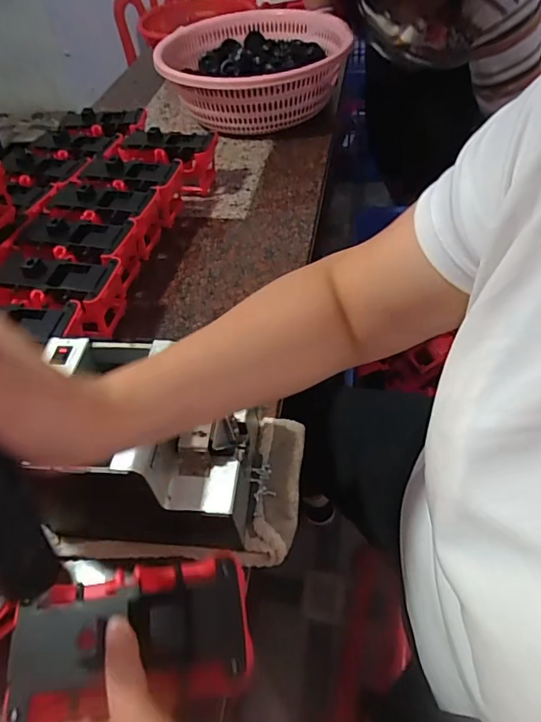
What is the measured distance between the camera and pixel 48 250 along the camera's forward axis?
0.627m

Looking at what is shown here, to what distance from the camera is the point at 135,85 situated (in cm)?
119.6

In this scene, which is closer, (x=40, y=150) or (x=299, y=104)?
(x=40, y=150)

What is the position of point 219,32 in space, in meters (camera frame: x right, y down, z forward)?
(-0.113, -0.714, 1.000)

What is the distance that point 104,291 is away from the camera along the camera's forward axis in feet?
1.824

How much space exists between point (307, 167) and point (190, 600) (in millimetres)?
742

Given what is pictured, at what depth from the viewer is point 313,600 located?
1023 millimetres

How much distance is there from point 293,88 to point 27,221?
19.73 inches

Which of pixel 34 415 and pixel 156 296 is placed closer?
pixel 34 415

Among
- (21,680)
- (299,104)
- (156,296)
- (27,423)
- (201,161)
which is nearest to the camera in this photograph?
(27,423)

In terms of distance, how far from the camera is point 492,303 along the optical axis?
0.801ft

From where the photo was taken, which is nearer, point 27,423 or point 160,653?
point 27,423

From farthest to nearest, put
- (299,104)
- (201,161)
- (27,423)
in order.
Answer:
(299,104)
(201,161)
(27,423)

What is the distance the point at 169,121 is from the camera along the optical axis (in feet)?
3.399

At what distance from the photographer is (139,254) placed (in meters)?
0.708

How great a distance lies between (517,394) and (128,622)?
10.87 inches

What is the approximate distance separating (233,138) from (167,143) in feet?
0.679

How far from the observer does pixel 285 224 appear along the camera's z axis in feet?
2.476

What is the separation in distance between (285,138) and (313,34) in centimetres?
28.9

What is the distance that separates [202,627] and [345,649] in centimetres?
77.5

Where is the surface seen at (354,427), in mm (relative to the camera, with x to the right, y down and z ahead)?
(105, 82, 621)

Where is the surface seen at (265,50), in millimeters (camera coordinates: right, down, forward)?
(-12, -685, 1017)

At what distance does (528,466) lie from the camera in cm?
21.9
